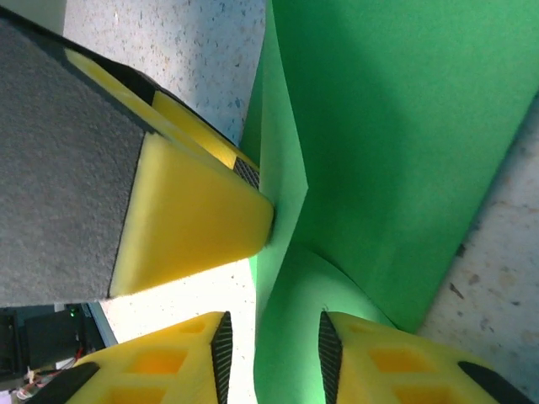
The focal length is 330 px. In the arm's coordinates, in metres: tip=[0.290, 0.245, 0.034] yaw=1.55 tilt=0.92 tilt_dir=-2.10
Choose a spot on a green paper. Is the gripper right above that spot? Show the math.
Green paper: at (312, 286)
Spot straight below the gripper: (327, 307)
Error right in the picture ≈ -0.006 m
Error up in the picture ≈ 0.006 m
Picture right, in the arm's axes = (cos(yaw), sin(yaw)) = (cos(1.55), sin(1.55)) = (0.021, 1.000)
Picture up, in the arm's axes = (-sin(yaw), cos(yaw)) = (-1.000, 0.021)
Move = error right × picture right + error up × picture up = -0.006 × (0.021, 1.000) + 0.006 × (-1.000, 0.021) = (-0.006, -0.006) m
Target = tip + move = (0.290, 0.245) + (-0.006, -0.006) = (0.284, 0.239) m
Length of the move = √((-0.006)² + (-0.006)²) = 0.008 m
Lined up (within 0.02 m)? 0.008 < 0.02, so yes
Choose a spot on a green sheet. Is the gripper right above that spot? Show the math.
Green sheet: at (410, 93)
Spot straight below the gripper: (327, 307)
Error right in the picture ≈ 0.027 m
Error up in the picture ≈ 0.064 m
Picture right, in the arm's axes = (cos(yaw), sin(yaw)) = (cos(1.55), sin(1.55)) = (0.021, 1.000)
Picture up, in the arm's axes = (-sin(yaw), cos(yaw)) = (-1.000, 0.021)
Move = error right × picture right + error up × picture up = 0.027 × (0.021, 1.000) + 0.064 × (-1.000, 0.021) = (-0.063, 0.028) m
Target = tip + move = (0.290, 0.245) + (-0.063, 0.028) = (0.227, 0.273) m
Length of the move = √((-0.063)² + 0.028²) = 0.069 m
Lined up (within 0.02 m)? 0.069 ≥ 0.02, so no
